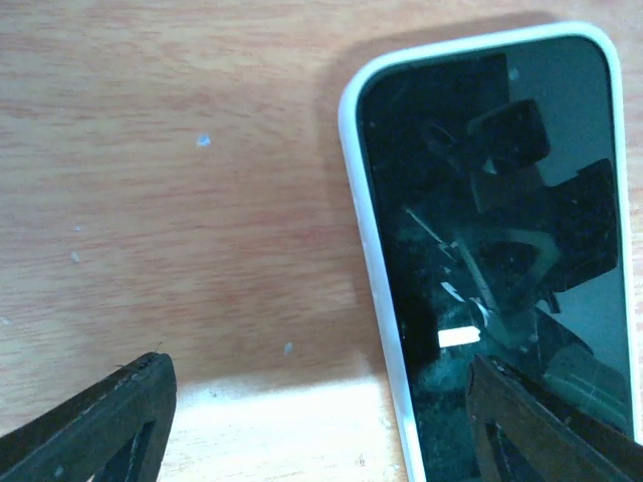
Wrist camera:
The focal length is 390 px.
**Which of pixel <641, 310> and pixel <395, 128> is at the front, depth-wise?**
pixel <395, 128>

**distance from camera to pixel <160, 97>? Report lengths in cm. Leave out the unit.**
9.6

**In this picture, how far from the camera is pixel <272, 82>? Report lengths in cm. Leave out the unit.**
10.0

